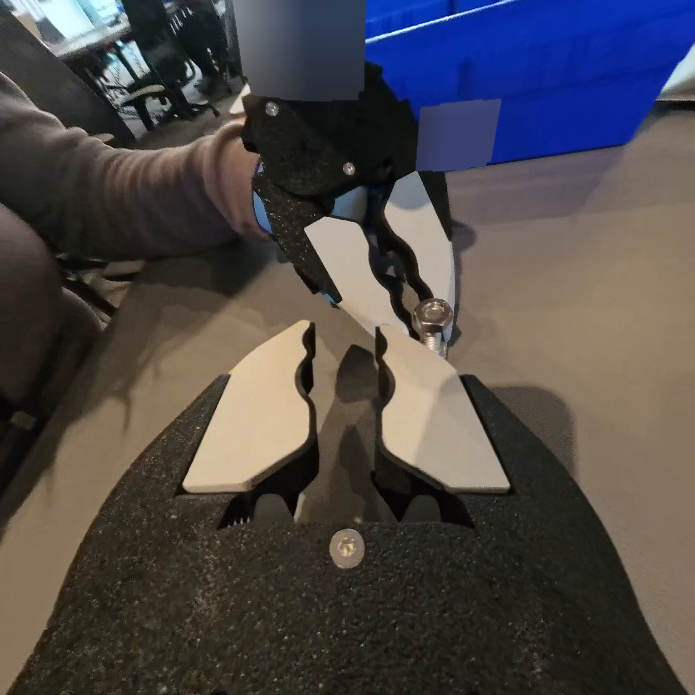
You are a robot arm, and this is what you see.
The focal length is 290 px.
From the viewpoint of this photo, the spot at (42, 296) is 23 cm away.
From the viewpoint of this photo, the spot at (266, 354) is 10 cm away.
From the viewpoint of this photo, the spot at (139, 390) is 22 cm away.
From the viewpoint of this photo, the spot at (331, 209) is 15 cm away.
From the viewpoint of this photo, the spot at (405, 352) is 10 cm away.
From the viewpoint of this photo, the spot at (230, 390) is 9 cm away.
